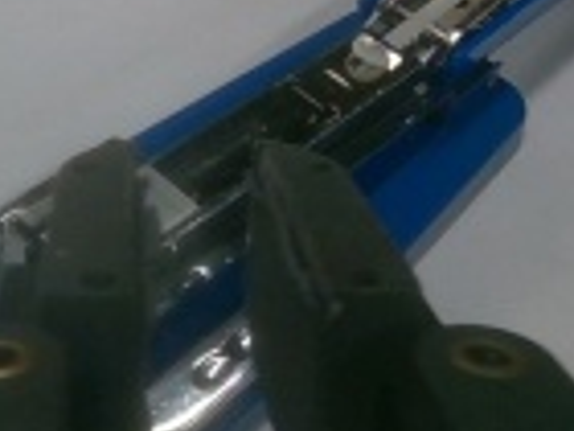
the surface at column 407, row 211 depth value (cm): 18
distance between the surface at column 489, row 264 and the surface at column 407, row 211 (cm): 2
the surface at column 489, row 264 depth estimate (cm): 19
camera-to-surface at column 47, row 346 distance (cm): 7
